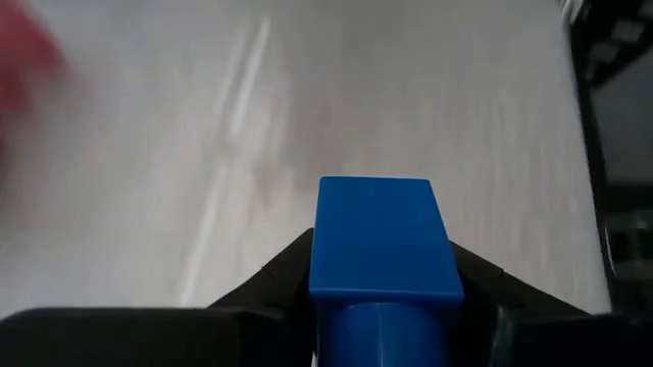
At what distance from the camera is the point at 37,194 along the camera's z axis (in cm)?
24.8

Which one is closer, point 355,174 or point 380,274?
point 380,274

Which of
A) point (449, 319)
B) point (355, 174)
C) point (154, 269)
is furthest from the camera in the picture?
point (355, 174)

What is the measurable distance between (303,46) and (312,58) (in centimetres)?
1.7

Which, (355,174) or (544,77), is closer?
(355,174)

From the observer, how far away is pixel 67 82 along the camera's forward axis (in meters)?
0.285

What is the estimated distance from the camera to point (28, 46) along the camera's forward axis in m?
0.282

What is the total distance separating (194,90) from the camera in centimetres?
29.5

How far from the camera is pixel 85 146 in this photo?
266 mm

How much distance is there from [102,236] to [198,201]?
0.072m

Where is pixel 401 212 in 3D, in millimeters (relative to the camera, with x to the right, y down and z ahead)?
(18, 6, 83)

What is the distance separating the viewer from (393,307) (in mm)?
64

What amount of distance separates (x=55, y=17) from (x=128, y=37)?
0.224ft

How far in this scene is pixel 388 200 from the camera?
8.7cm

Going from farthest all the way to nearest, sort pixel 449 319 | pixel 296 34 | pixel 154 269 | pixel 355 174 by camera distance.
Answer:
1. pixel 296 34
2. pixel 355 174
3. pixel 154 269
4. pixel 449 319

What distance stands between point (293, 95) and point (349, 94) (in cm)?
5.3

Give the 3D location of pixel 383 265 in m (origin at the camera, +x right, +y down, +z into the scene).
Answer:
(0.011, 0.016, 0.070)

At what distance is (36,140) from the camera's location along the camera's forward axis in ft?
0.864

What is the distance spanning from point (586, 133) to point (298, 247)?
362 mm

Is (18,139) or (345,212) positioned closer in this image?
(345,212)

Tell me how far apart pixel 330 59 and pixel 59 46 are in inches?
9.70

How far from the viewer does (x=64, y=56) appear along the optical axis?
0.961 feet

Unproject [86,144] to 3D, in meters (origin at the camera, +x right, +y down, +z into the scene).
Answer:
(-0.198, -0.035, 0.266)
